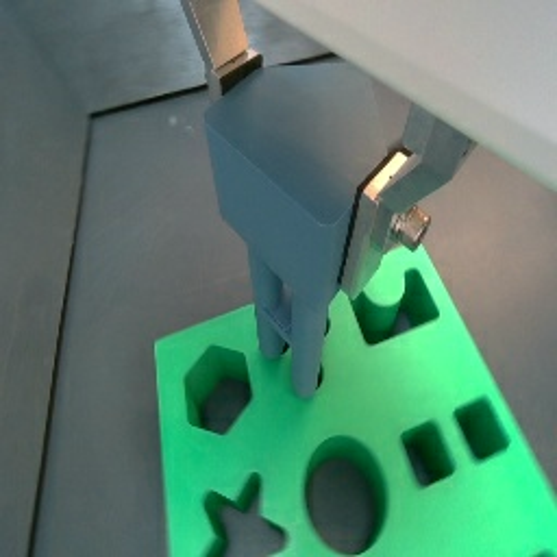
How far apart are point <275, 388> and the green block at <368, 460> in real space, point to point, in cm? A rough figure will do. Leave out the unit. 7
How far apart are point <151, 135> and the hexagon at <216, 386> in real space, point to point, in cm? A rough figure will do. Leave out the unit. 29
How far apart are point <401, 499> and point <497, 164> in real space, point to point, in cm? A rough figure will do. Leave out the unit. 32
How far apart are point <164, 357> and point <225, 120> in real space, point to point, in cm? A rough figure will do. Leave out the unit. 17
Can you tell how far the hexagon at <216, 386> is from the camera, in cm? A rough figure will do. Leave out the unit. 30
